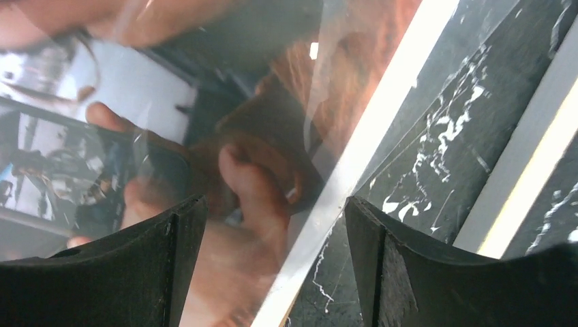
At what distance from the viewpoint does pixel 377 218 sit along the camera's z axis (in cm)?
10.8

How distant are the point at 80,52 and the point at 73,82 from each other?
0.016 metres

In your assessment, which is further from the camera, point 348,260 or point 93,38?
point 348,260

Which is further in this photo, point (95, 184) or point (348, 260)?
point (348, 260)

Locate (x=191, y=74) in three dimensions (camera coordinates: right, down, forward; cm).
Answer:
(-5.2, -4.8, 15.4)

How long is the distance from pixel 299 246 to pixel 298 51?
4.44 inches

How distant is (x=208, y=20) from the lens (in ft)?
0.484

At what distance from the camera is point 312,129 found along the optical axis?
0.164 m

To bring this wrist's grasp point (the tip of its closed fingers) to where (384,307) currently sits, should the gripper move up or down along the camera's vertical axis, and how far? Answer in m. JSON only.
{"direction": "down", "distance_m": 0.026}

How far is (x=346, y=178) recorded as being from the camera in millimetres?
172

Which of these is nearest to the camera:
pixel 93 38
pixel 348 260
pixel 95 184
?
pixel 93 38

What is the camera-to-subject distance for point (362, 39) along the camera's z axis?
152 mm

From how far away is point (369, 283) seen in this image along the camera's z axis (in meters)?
0.108

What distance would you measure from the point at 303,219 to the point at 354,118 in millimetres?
66

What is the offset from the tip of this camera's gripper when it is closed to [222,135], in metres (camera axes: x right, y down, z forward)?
(-0.029, -0.035, 0.014)

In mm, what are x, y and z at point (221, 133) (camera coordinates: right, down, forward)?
(-38, -18, 163)

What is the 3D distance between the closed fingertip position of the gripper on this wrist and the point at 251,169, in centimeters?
2.8

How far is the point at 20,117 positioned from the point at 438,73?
229 mm

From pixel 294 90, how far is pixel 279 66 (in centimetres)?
1.4

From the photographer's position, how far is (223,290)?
188mm

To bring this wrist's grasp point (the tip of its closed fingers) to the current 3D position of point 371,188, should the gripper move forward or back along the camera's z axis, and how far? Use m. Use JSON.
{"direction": "forward", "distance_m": 0.028}

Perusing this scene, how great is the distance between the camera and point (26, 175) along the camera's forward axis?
0.166m

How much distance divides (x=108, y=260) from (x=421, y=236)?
8.7 cm

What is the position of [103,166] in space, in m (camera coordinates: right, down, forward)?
(-0.105, 0.000, 0.166)

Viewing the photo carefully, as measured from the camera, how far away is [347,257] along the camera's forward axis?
0.620 ft

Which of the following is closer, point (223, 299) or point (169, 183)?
point (169, 183)

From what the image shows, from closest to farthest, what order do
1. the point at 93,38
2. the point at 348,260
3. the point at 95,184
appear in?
1. the point at 93,38
2. the point at 95,184
3. the point at 348,260
